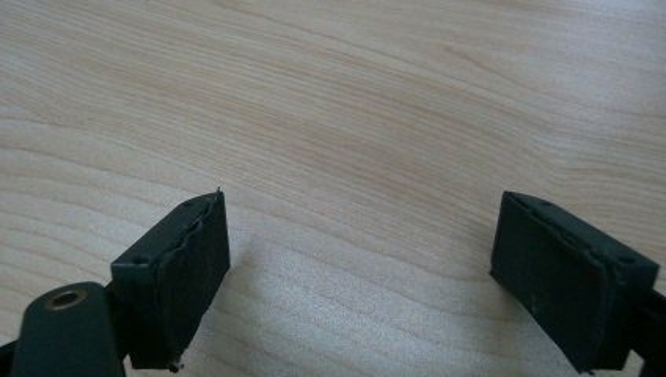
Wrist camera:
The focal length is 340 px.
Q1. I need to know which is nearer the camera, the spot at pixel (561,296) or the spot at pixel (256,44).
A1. Comparing the spot at pixel (561,296) with the spot at pixel (256,44), the nearer to the camera is the spot at pixel (561,296).

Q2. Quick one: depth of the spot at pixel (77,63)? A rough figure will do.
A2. The depth of the spot at pixel (77,63) is 6 in.

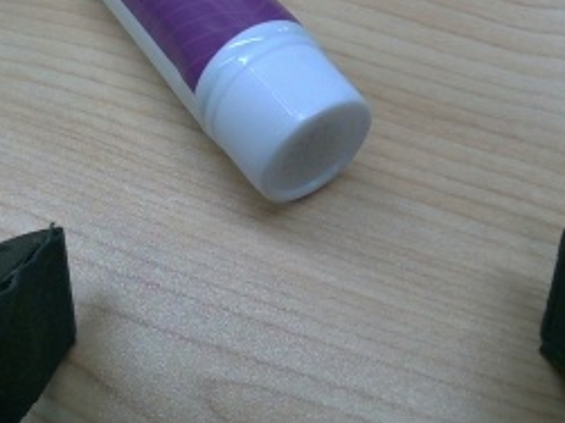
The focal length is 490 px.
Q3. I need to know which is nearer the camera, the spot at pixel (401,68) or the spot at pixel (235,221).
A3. Comparing the spot at pixel (401,68) with the spot at pixel (235,221), the nearer to the camera is the spot at pixel (235,221).

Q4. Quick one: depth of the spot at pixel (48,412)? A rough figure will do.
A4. The depth of the spot at pixel (48,412) is 3 in.

